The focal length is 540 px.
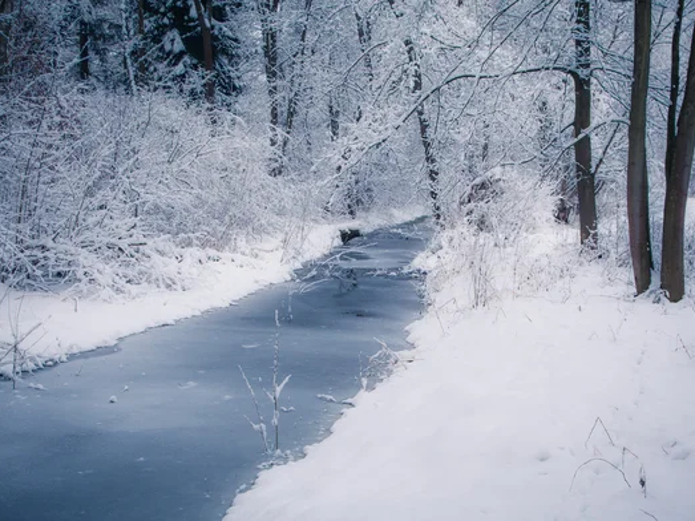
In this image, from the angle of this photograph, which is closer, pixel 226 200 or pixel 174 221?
pixel 174 221

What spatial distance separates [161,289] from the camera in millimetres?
10188

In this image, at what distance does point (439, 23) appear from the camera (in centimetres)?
1178

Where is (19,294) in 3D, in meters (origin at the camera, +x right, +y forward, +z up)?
(-5.25, 8.53, -0.54)

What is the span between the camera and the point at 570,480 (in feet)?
10.1

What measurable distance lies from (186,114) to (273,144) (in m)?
9.31

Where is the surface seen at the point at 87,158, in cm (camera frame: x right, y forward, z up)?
(-510, 1045, 199)

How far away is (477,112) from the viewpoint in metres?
10.1

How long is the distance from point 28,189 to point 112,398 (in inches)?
215

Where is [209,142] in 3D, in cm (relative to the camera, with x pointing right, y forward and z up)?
(-358, 1386, 304)

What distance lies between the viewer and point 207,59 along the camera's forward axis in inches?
762

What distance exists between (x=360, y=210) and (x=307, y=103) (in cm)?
630

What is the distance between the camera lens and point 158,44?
20639 mm

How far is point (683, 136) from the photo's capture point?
628 centimetres

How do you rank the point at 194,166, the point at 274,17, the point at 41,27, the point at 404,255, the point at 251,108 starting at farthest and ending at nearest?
the point at 251,108, the point at 274,17, the point at 404,255, the point at 194,166, the point at 41,27

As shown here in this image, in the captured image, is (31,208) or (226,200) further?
(226,200)

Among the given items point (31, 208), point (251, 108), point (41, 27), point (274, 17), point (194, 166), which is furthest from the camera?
point (251, 108)

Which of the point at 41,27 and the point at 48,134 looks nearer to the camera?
the point at 48,134

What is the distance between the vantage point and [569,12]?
30.3 ft

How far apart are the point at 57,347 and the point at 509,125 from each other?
9.16 meters

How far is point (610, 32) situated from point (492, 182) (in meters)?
3.51

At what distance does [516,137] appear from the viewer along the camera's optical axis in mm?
10428

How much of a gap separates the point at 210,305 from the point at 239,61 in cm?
1530
